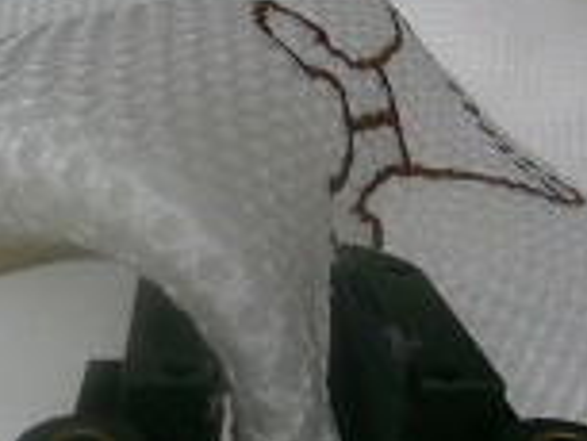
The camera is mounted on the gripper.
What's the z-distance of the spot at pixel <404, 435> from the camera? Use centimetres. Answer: 7.6 centimetres.
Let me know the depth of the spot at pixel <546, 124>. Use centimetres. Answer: 28.4 centimetres.
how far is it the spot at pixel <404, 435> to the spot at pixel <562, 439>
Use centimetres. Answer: 1.3 centimetres.
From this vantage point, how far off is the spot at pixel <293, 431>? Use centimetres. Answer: 8.4 centimetres.
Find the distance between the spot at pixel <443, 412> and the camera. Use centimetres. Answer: 7.6 centimetres.
